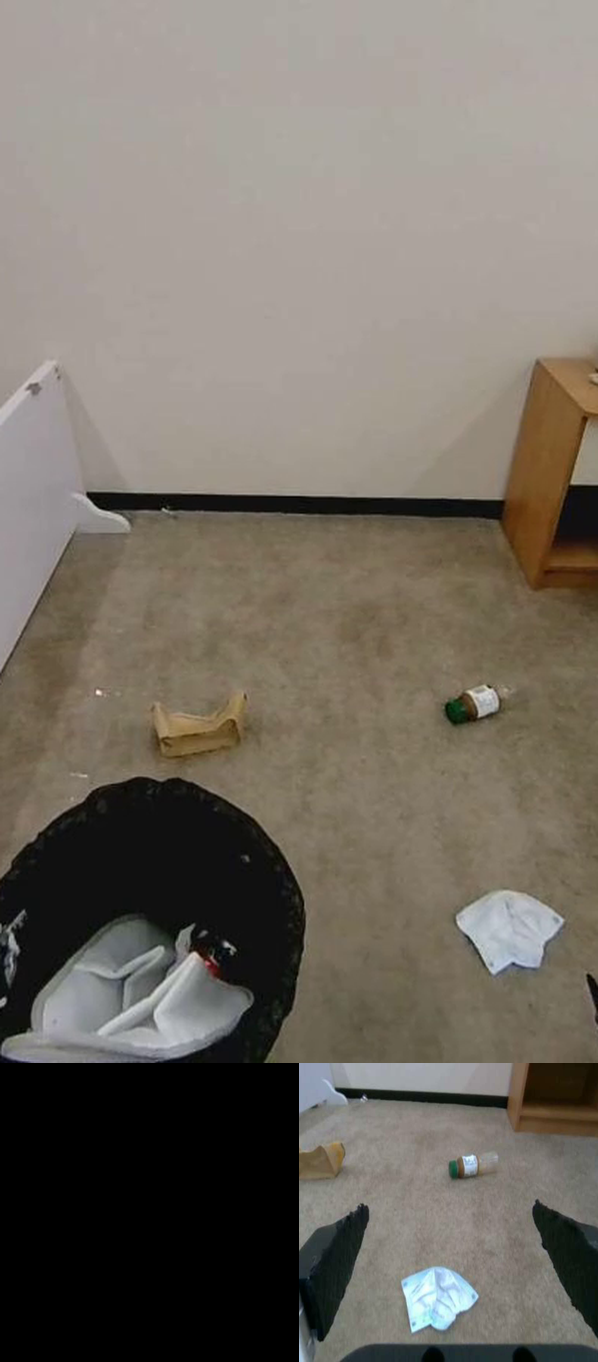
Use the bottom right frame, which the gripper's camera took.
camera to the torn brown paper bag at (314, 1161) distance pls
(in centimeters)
60.5 cm
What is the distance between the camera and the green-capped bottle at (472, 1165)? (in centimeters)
64.8 cm
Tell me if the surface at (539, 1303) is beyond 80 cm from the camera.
No
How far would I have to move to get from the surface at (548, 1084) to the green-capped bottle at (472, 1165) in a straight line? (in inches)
30.7 in
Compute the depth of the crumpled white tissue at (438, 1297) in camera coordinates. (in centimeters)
36.5 cm
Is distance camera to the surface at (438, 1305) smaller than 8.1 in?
No
